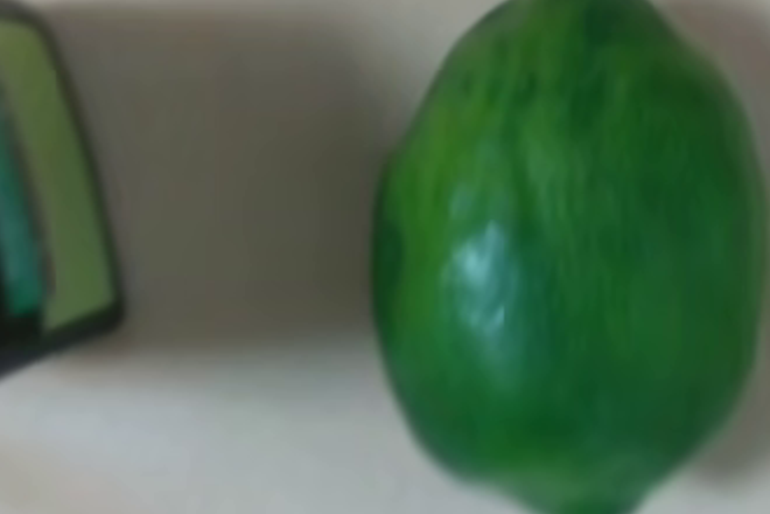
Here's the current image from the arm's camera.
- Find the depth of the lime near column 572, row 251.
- About 196 mm.
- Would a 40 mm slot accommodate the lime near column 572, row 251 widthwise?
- No.
